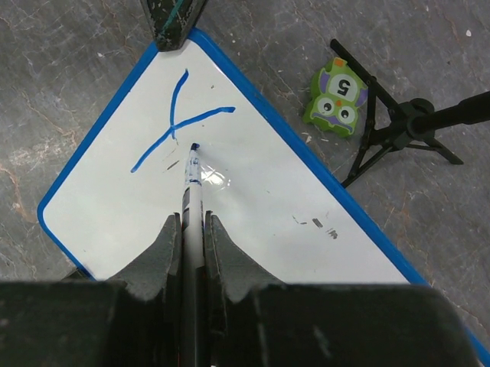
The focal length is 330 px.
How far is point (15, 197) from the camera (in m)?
0.301
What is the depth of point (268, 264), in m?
0.202
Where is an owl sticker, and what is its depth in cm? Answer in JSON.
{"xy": [339, 89], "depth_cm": 32.4}
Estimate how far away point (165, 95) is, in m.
0.181
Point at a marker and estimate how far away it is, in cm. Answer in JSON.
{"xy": [194, 300], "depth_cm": 9.4}
